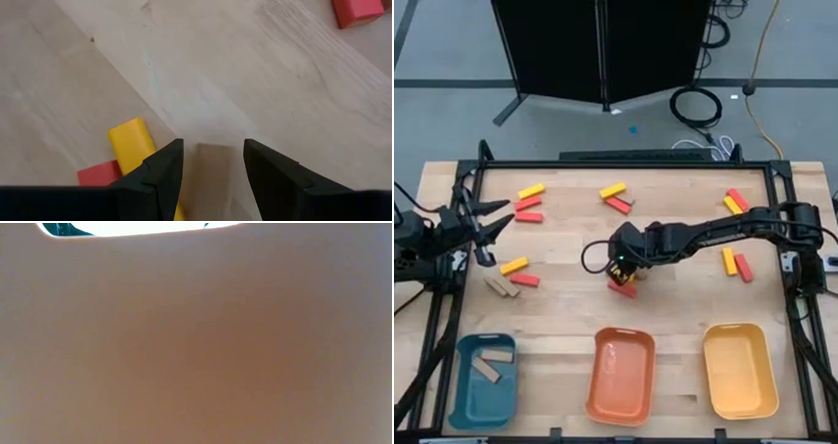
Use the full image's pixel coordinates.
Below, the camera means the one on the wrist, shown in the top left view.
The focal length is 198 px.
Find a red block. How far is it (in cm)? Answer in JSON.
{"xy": [97, 175], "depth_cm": 12.7}
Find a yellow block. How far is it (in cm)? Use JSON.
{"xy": [131, 142], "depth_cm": 12.8}
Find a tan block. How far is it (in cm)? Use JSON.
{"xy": [213, 165], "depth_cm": 13.7}
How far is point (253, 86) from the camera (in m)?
0.145
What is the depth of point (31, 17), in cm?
16.2
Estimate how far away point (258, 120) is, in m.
0.141
